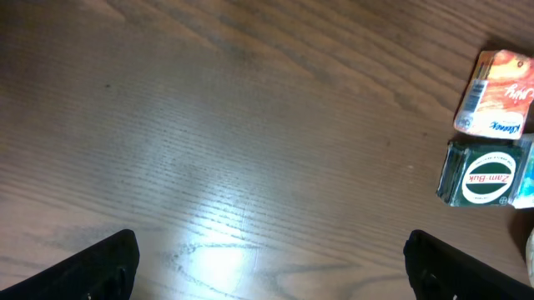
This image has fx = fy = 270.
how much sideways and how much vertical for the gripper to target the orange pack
20.1 cm to the right, then 1.5 cm up.
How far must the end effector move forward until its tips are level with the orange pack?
16.3 cm.
